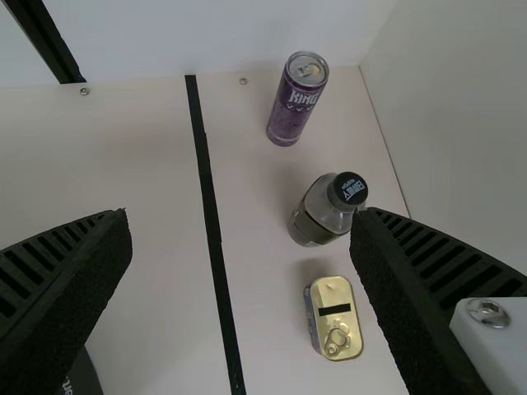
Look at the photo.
Would choosing the black cap at (348, 188) be an error if the request was for whichever of the black cap at (348, 188) and the black tape strip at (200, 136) is further left in the image? Yes.
Which edge of the photo, left or right, is the black cap at (348, 188) farther from? Left.
Going from the bottom of the image toward the top, which do you get to later: the bottle at (323, 216) or the black tape strip? The black tape strip.
Suppose the bottle at (323, 216) is moved to where the black tape strip now sits. Which way does it go in the image, left or right? Left.
Suppose a sound pulse were emitted from the camera. Which would it hit later, the black cap at (348, 188) or the black tape strip? The black tape strip.
Flicking between left and right images of a stereo camera here, which would appear to jump more: the black cap at (348, 188) or the black tape strip? The black cap.
